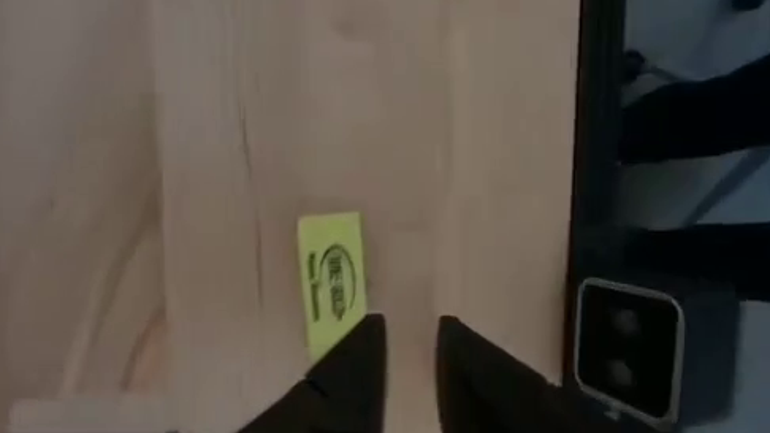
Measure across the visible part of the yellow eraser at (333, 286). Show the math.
Actual size ≈ 2.1 cm
Edge pixels: (303, 289), (364, 284)
Size in pixels = √((364 - 303)² + (289 - 284)²) = 61 px
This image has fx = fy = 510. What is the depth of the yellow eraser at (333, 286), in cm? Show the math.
Depth = focal length × actual size / size in pixels = 510 × 2.1 / 61 = 17.6 cm
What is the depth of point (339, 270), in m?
0.176
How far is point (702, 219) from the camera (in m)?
1.199
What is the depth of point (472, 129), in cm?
18.4
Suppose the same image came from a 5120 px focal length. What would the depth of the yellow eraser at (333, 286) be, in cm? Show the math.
Depth = focal length × actual size / size in pixels = 5120 × 2.1 / 61 = 176.3 cm
